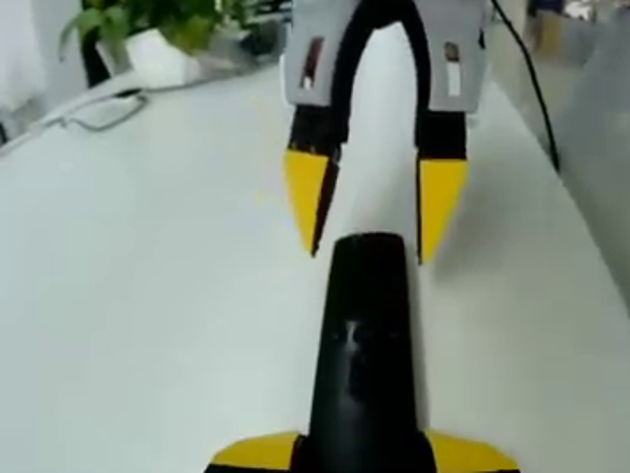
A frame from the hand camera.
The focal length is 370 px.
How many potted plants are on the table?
There is one potted plant on the table.
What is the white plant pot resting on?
The white plant pot is resting on the white table.
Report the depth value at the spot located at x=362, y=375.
approximately 12.6 centimeters
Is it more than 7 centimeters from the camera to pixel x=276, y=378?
yes
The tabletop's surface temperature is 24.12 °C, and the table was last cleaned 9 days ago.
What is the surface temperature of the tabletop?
24.12 °C
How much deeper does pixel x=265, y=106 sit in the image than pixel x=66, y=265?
approximately 20.4 centimeters
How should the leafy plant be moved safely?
Hold it by its pot and keep it upright, so the leaves aren't damaged and no soil spills.
